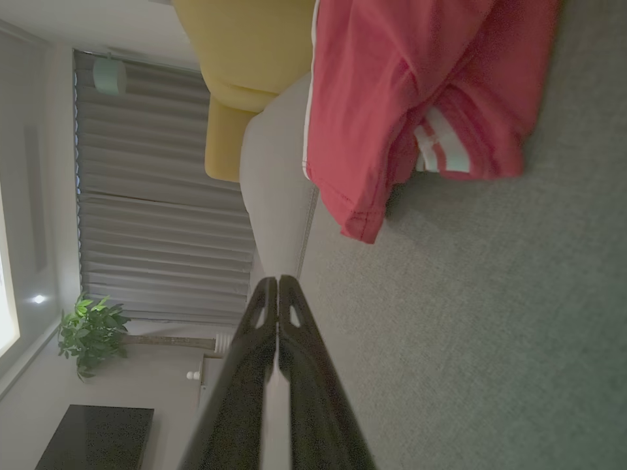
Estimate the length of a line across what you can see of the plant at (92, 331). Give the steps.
Physical span ≈ 73.7 cm
Edges: (91, 377), (93, 304)
Apparent span = √((93 - 91)² + (377 - 304)²) = 73 px
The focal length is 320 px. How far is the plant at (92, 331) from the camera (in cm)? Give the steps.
Distance = focal length × physical span / apparent span = 320 × 73.7 / 73 = 323.1 cm
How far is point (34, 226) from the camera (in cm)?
317.8
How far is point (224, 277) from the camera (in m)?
4.070
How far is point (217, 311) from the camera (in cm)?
423.5
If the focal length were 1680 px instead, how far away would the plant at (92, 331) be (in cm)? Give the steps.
Distance = focal length × physical span / apparent span = 1680 × 73.7 / 73 = 1696.1 cm
